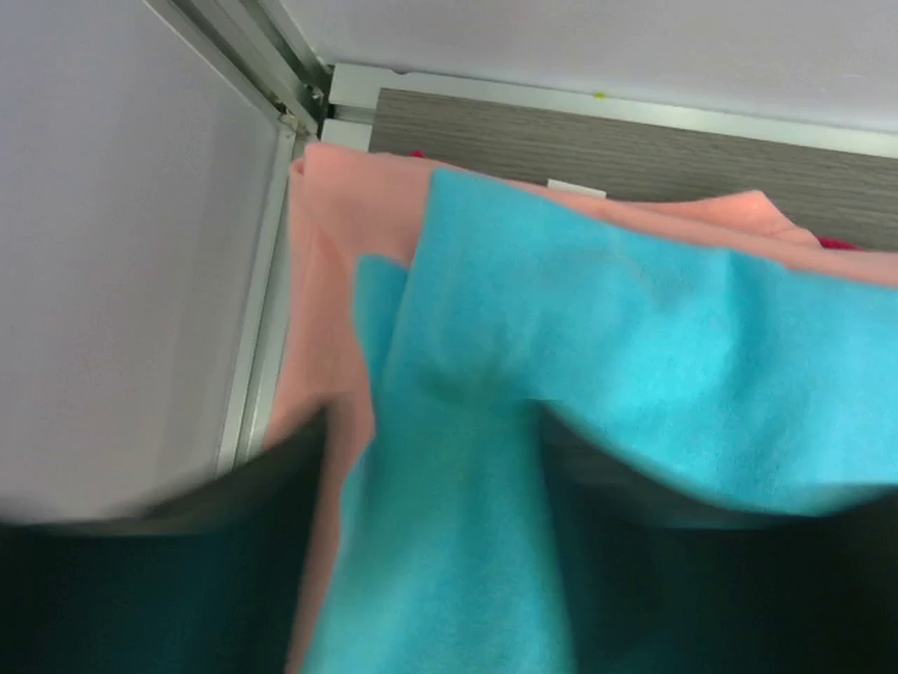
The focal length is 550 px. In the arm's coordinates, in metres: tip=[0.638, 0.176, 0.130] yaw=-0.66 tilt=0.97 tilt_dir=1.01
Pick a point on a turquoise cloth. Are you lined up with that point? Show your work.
Turquoise cloth: pixel (731, 372)
Where the gripper would land if lowered vertically: (440, 407)
Offset right in the picture ≈ 0.086 m
Offset up in the picture ≈ 0.010 m
Picture right, in the arm's axes = (cos(yaw), sin(yaw)) = (cos(-0.66), sin(-0.66)) = (0.790, -0.613)
Picture up, in the arm's axes = (-sin(yaw), cos(yaw)) = (0.613, 0.790)
Move = offset right × picture right + offset up × picture up = 0.086 × (0.790, -0.613) + 0.010 × (0.613, 0.790) = (0.074, -0.045) m
Target = tip + move = (0.638, 0.176) + (0.074, -0.045) = (0.712, 0.131) m
Distance to move = √(0.074² + (-0.045)²) = 0.087 m
Lined up (within 0.02 m)? 0.087 ≥ 0.02, so no
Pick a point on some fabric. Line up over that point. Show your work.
Fabric: pixel (357, 202)
Where the gripper would land if lowered vertically: (440, 407)
Offset right in the picture ≈ -0.036 m
Offset up in the picture ≈ 0.072 m
Picture right, in the arm's axes = (cos(yaw), sin(yaw)) = (cos(-0.66), sin(-0.66)) = (0.790, -0.613)
Picture up, in the arm's axes = (-sin(yaw), cos(yaw)) = (0.613, 0.790)
Move = offset right × picture right + offset up × picture up = -0.036 × (0.790, -0.613) + 0.072 × (0.613, 0.790) = (0.016, 0.079) m
Target = tip + move = (0.638, 0.176) + (0.016, 0.079) = (0.654, 0.255) m
Distance to move = √(0.016² + 0.079²) = 0.081 m
Lined up before the move (within 0.02 m)? 0.081 ≥ 0.02, so no
